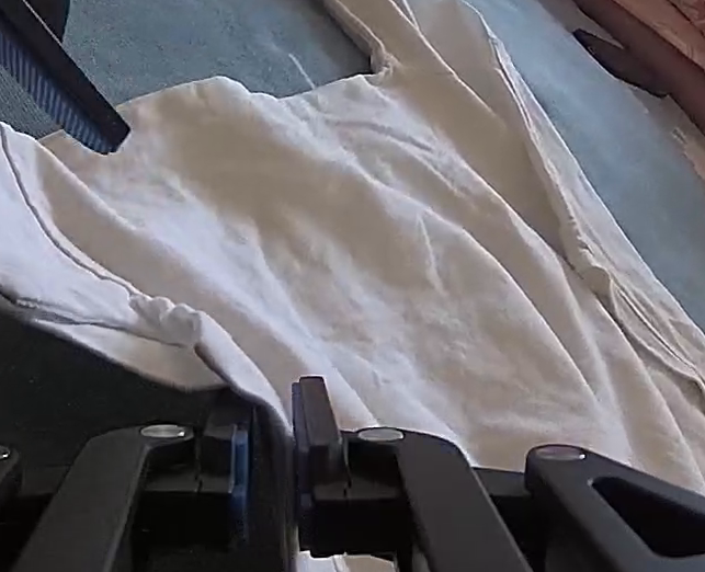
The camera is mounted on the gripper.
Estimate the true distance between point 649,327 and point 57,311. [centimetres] Approx. 36.1 centimetres.
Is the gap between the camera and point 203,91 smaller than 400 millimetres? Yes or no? Yes.
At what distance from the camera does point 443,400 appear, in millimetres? Approx. 275 millimetres.
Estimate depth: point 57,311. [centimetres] Approx. 14.7 centimetres.
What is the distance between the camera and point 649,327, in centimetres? Approx. 43.2 centimetres.
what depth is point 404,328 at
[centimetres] Approx. 28.7 centimetres.
